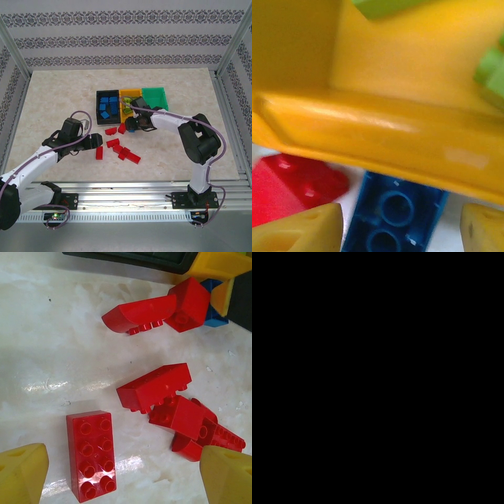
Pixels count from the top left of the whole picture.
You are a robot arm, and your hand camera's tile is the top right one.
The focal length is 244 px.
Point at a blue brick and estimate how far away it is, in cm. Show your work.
Position in the image: (391, 228)
Endpoints: (352, 217), (429, 241)
Size in pixels = sqrt((429 - 352)^2 + (241 - 217)^2) = 81 px
Actual size: about 3.0 cm
Distance = focal length * actual size / size in pixels = 244 * 3.0 / 81 = 9.0 cm
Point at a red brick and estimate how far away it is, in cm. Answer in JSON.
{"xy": [271, 189], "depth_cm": 9.2}
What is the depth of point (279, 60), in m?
0.085
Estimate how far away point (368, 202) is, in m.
0.096
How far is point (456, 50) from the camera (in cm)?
9.8
